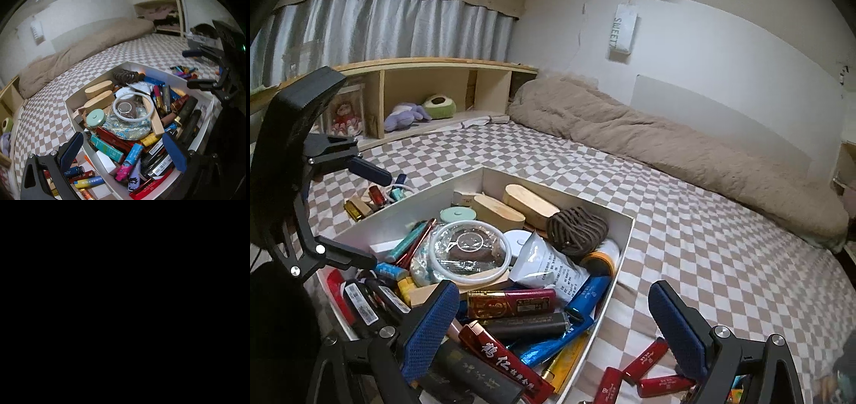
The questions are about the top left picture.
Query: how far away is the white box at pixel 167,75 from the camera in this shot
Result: It's 229 millimetres away.
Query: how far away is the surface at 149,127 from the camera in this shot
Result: It's 174 millimetres away.
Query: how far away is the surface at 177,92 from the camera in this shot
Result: It's 222 millimetres away.
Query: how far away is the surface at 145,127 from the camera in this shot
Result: It's 168 millimetres away.
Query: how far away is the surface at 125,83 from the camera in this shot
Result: It's 264 millimetres away.
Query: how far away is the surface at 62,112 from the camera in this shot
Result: It's 391 millimetres away.
